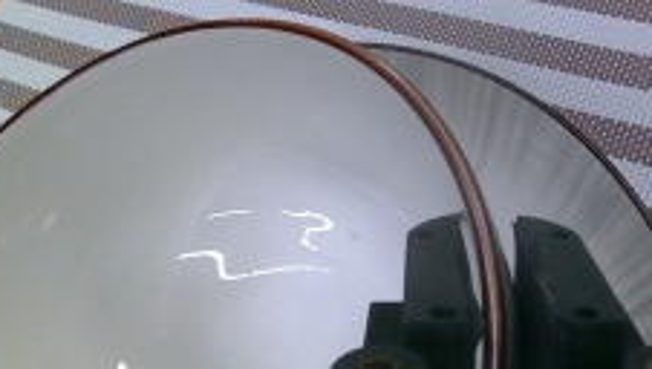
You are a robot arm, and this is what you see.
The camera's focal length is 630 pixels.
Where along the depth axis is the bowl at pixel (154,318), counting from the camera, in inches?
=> 7.6 inches
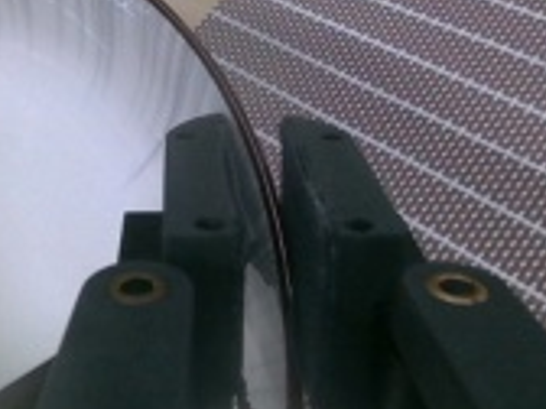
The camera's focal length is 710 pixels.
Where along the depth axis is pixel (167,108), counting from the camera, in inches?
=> 5.3 inches
